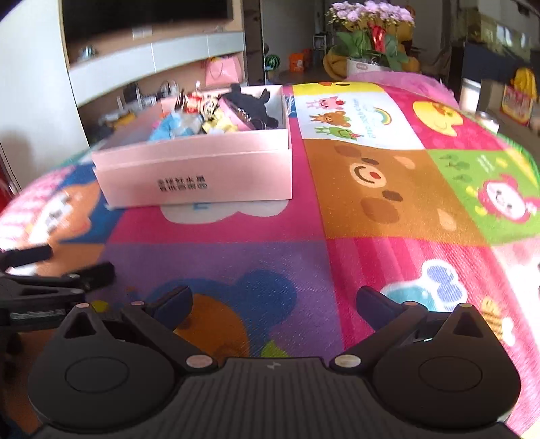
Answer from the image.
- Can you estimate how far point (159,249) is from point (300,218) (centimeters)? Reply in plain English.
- Straight line: 12 cm.
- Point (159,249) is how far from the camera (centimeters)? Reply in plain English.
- Somewhere near 19 cm.
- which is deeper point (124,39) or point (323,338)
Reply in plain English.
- My answer is point (124,39).
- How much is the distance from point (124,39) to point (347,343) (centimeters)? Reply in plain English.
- Approximately 178 cm.
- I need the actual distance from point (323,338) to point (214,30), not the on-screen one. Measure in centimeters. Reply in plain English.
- I'd say 237 cm.
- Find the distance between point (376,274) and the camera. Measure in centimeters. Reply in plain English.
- 16 cm from the camera.
